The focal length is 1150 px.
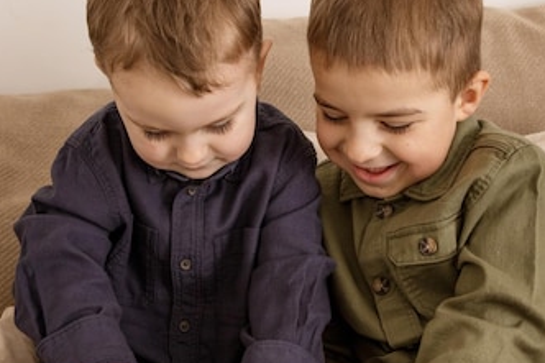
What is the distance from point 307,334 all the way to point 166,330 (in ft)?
0.60

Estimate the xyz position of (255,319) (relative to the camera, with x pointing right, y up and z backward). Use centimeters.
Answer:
(-2, -15, -124)

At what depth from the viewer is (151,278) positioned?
1.31 metres

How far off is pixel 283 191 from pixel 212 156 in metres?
0.12

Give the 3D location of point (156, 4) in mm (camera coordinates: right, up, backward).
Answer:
(-112, 172, -1124)

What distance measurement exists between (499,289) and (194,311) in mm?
349

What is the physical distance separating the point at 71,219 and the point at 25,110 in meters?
0.45

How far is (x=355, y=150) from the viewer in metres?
1.19

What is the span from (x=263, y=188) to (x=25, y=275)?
0.28 m

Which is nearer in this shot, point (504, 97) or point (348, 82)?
point (348, 82)

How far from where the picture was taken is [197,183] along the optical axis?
1274 millimetres

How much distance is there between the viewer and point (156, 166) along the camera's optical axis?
4.03ft

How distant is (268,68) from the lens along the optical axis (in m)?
1.61

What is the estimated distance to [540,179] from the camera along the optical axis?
1229 millimetres

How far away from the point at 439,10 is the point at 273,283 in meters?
0.34

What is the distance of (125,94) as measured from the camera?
3.77 ft

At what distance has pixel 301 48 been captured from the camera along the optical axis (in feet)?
5.35

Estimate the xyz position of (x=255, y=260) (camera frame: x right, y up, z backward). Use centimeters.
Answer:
(-2, -9, -129)

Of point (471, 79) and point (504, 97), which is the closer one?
point (471, 79)

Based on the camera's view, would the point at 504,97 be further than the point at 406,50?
Yes

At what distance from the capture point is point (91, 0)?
3.90 ft
